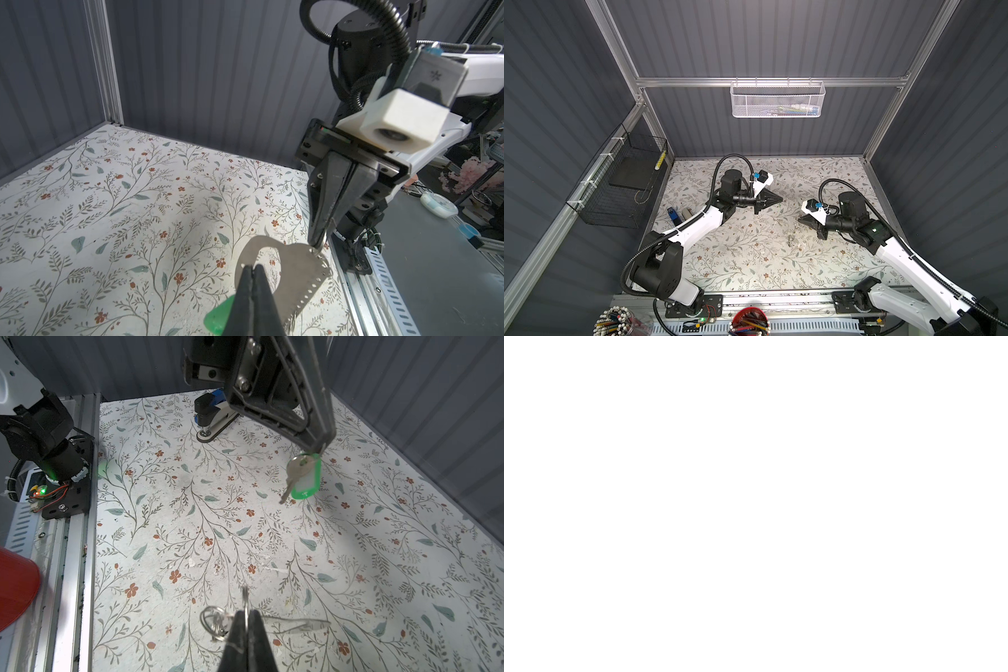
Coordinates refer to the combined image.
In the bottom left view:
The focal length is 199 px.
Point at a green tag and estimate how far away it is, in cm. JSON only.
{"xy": [306, 480], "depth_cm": 12.4}
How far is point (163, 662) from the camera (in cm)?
25.5
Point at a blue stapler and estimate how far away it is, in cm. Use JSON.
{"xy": [211, 415], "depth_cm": 46.4}
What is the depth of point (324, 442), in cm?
10.4
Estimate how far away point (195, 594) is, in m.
0.301
